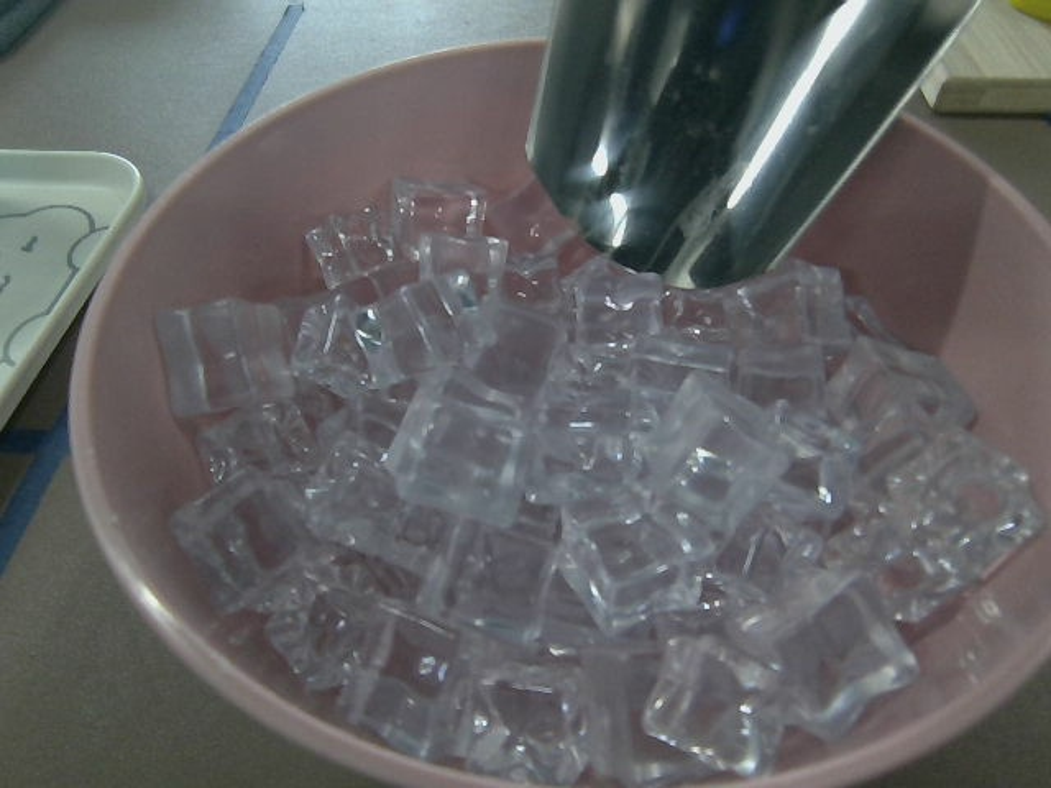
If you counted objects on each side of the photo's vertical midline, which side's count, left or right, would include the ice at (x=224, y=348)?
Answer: left
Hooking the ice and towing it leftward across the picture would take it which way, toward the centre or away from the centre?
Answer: away from the centre
